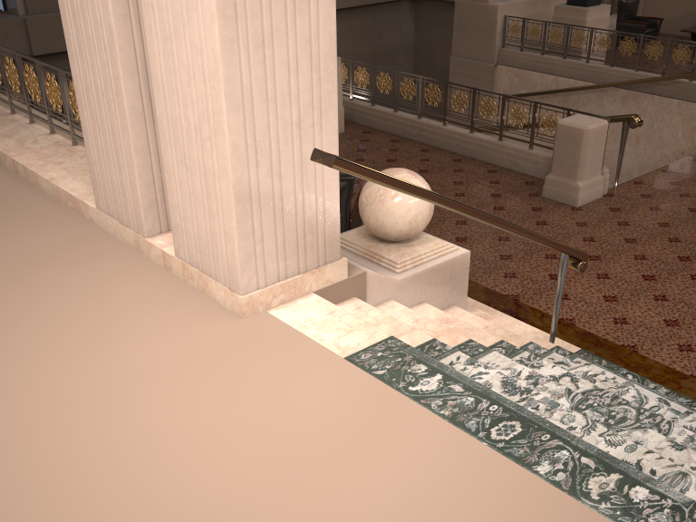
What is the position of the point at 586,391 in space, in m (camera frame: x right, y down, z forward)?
(1.30, 0.71, 4.30)

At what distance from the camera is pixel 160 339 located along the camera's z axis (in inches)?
161

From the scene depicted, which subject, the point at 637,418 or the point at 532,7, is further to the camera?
the point at 532,7

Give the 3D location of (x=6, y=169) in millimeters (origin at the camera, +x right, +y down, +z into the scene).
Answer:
(-2800, -747, 6637)

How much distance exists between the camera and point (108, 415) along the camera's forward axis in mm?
3499

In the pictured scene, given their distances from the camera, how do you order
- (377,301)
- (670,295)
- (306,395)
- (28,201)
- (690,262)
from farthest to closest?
(690,262)
(670,295)
(28,201)
(377,301)
(306,395)

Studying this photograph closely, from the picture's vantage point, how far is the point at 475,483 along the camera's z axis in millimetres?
3059

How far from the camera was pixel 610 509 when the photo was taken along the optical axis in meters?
2.92

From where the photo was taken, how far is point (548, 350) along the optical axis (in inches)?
194

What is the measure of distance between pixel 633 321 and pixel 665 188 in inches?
124

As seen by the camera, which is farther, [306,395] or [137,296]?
[137,296]

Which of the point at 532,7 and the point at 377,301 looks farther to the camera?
the point at 532,7

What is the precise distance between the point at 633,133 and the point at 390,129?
4390mm

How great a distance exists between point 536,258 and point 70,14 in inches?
170

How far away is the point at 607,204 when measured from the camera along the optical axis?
8392 millimetres

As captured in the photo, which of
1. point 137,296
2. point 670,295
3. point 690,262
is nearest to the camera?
point 137,296

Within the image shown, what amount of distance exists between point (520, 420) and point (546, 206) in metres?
5.26

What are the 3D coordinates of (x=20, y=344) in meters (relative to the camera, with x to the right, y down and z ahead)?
(-1.69, 0.43, 4.07)

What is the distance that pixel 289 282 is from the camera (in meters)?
4.43

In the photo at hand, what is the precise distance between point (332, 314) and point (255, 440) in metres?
1.14

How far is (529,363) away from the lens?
4560mm

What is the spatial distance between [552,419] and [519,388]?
0.28 metres

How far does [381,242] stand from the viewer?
545cm
